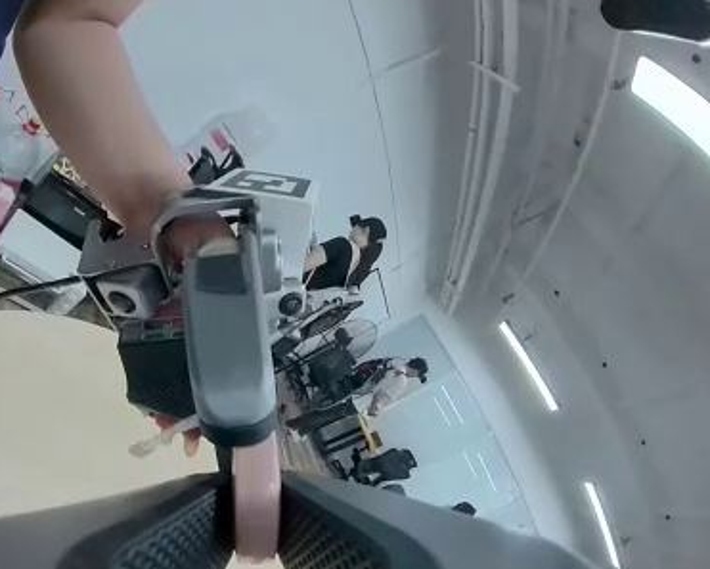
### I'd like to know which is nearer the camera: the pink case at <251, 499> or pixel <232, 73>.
The pink case at <251, 499>, by the look of it.

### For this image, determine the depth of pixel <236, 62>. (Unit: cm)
About 129 cm.

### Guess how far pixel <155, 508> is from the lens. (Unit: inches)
2 in from the camera.

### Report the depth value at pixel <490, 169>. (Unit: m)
It's 2.23 m away.

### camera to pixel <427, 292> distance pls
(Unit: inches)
196 in.

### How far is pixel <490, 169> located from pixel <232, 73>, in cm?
That's roughly 189 cm.

